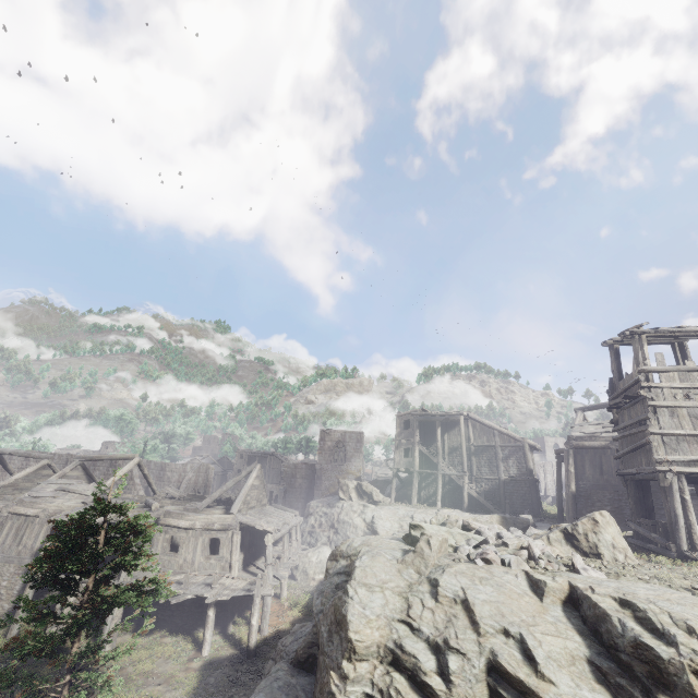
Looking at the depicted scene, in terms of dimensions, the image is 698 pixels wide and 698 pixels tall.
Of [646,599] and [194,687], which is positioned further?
[194,687]

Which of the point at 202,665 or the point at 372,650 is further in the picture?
the point at 202,665

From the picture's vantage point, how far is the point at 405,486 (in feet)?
117

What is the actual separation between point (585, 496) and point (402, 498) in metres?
16.7

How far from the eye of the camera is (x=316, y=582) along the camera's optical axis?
25.8 m

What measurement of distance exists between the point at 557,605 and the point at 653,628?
5.63 feet

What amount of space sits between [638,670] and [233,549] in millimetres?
19105

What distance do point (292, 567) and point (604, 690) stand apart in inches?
999

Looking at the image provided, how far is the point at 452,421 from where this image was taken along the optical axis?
33.4 meters

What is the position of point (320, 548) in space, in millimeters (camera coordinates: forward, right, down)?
(28047, -2323, 15995)

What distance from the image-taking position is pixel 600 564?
33.2ft

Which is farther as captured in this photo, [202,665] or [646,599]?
[202,665]

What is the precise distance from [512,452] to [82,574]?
102 ft

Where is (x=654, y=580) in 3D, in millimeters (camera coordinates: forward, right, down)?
(8539, 7485, 5670)

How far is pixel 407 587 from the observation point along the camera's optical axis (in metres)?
8.38

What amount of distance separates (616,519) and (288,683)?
20480 mm

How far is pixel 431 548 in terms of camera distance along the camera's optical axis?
9055 millimetres

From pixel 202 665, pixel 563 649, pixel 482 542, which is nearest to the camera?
pixel 563 649

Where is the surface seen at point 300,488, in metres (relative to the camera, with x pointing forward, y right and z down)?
(47.00, -6.54, 18.73)

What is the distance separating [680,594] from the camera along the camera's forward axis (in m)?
7.44

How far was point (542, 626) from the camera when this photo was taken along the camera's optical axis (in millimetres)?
6988

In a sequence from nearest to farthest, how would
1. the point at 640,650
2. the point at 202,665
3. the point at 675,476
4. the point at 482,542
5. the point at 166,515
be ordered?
1. the point at 640,650
2. the point at 482,542
3. the point at 675,476
4. the point at 202,665
5. the point at 166,515

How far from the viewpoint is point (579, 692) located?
6.05m
